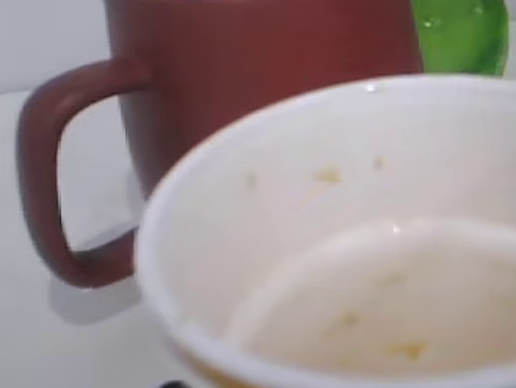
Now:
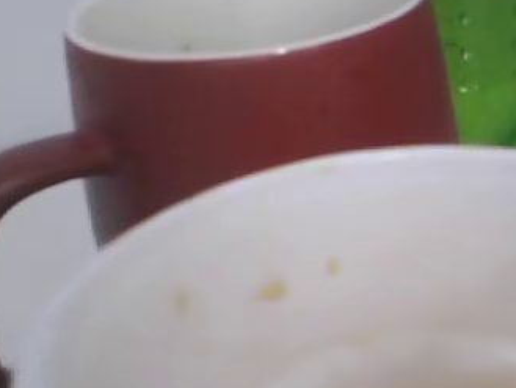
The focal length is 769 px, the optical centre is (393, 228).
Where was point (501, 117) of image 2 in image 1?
[462, 47]
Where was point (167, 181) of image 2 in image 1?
[192, 96]
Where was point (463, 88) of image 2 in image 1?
[427, 23]
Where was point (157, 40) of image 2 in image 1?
out of view
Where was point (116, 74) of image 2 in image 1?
[150, 11]
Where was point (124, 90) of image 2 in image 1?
[157, 23]
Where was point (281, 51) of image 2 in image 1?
out of view
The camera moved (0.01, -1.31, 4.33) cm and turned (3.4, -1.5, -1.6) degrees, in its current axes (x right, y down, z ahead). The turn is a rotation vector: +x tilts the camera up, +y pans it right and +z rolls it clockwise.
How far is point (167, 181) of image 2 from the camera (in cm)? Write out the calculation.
Match in image 1: (192, 96)
Lens distortion: small
Without the rotation = (192, 96) rotated by (-3.4, 1.5, 1.6) degrees = (218, 138)
Shift in x = 218 - 167 = 51 px
Pixels from centre = 218 - 393 = -175 px
Depth = (focal length × move right - pixels from centre × move ahead) / shift = (769 × 0.01 - (-175) × 4.33) / 51 = (7.69 - (-757.75)) / 51 = 765.44 / 51 = 15.0 cm
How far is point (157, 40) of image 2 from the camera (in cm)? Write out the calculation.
Match in image 1: out of view, so can't triangulate
Depth by eye ≈ 18.2 cm
